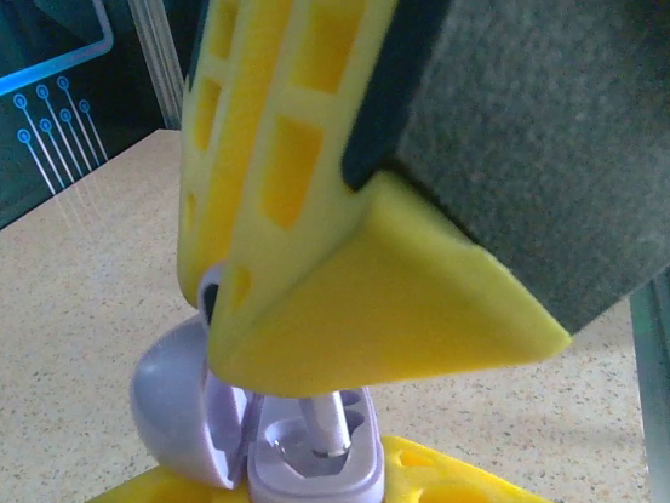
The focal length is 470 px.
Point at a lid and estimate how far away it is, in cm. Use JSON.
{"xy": [194, 418], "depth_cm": 6.1}
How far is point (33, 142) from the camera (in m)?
0.628
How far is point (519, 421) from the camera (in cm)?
31.3
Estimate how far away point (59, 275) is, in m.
0.508
